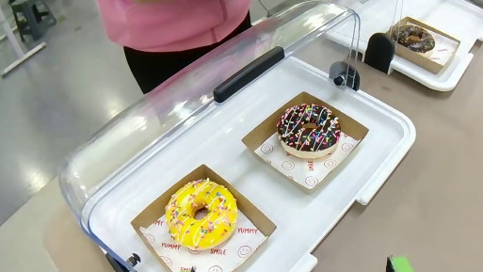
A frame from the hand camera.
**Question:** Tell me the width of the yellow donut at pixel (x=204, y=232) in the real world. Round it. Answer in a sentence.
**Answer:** The real-world width of the yellow donut at pixel (x=204, y=232) is close to 0.09m.

